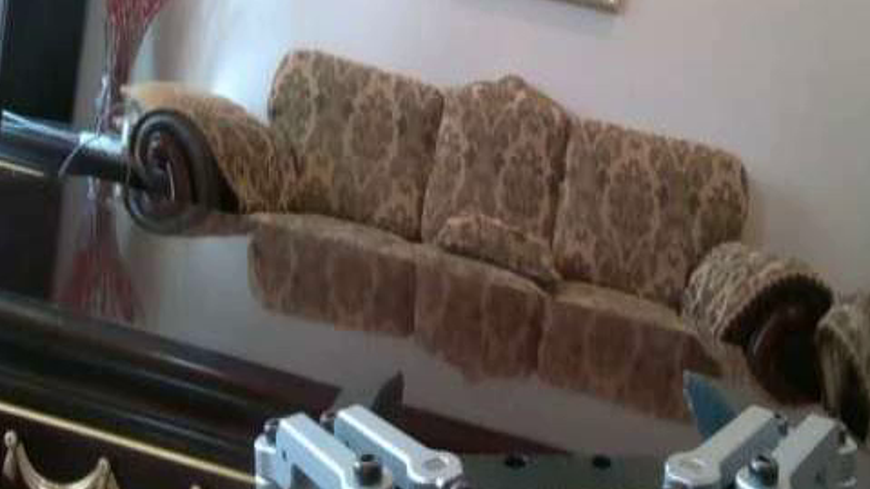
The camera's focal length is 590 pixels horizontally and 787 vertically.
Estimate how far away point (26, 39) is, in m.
2.62
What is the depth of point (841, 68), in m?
2.68
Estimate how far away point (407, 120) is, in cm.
251.0
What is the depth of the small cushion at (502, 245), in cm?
195.3
